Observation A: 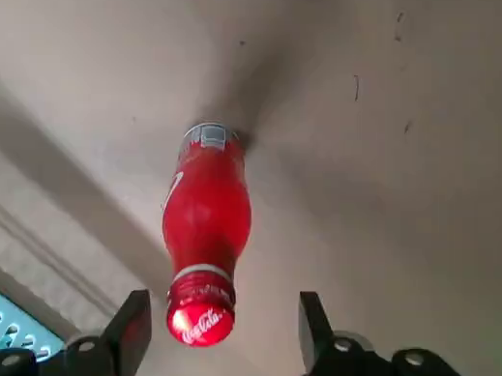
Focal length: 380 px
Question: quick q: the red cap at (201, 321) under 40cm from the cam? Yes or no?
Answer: yes

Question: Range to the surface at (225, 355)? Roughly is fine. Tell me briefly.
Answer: About 43cm.

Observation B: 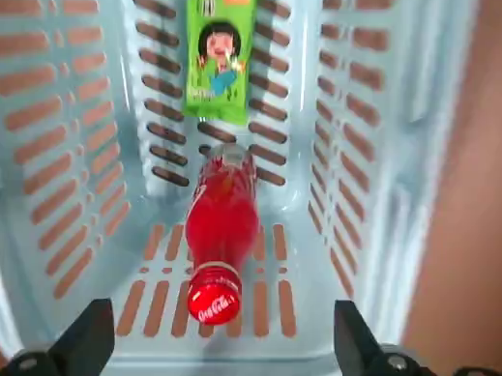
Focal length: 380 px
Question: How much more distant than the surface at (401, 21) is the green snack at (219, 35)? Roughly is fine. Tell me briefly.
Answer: Estimated 12cm.

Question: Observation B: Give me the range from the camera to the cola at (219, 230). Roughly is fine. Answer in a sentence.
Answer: The depth is 23cm.

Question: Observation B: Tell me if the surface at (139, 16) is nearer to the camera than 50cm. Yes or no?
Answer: yes

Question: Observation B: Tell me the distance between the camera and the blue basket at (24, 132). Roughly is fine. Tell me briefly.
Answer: Maybe 21cm.

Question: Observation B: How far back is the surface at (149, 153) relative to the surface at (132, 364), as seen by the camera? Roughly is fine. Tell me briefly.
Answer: Looks like 11cm.

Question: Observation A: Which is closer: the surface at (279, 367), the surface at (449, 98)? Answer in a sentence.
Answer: That's the surface at (449, 98).

